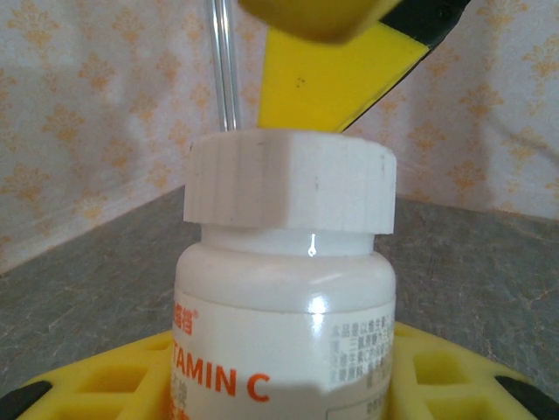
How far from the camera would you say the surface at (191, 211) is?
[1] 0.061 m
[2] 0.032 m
1
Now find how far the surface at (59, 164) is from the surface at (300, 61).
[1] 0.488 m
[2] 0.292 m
1
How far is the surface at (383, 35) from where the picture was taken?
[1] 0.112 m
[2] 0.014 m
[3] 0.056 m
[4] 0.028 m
1
